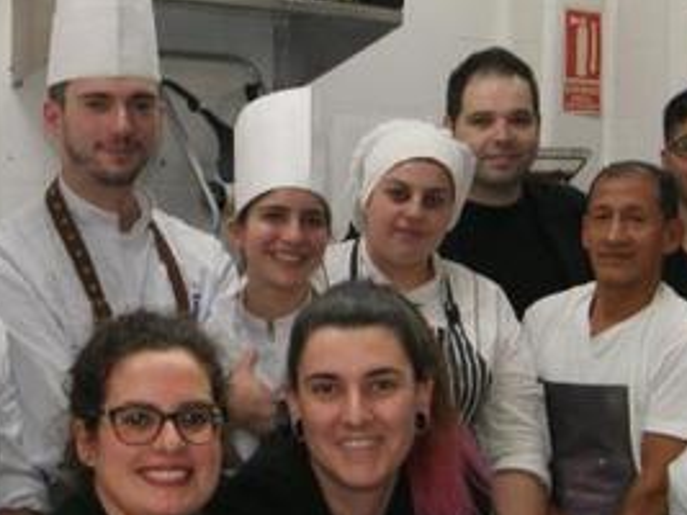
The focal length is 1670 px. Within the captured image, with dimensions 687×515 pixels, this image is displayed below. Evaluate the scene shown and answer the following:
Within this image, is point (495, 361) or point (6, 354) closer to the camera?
point (6, 354)

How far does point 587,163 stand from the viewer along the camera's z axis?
610cm

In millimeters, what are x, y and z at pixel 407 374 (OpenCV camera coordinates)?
(82, 155, 2250)

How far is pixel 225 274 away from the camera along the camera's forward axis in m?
3.11

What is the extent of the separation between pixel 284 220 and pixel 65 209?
1.37 feet

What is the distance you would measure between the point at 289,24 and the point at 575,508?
1972 millimetres

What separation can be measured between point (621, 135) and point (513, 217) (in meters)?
2.45

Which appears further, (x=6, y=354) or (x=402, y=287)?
(x=402, y=287)

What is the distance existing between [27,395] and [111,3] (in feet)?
2.42

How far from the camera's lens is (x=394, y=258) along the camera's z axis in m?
3.12

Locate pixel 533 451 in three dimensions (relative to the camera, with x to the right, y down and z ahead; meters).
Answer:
(0.34, 0.36, 3.16)

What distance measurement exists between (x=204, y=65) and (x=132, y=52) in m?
1.60

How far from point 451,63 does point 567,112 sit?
56 centimetres

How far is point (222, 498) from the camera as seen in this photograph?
2224 mm

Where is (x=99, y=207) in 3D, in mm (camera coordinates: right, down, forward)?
(-423, -89, 2899)

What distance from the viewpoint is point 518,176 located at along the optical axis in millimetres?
3846

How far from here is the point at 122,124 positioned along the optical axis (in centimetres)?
289

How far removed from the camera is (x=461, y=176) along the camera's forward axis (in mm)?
3193

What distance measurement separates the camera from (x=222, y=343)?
289 cm

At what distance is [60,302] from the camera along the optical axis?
2.79 metres
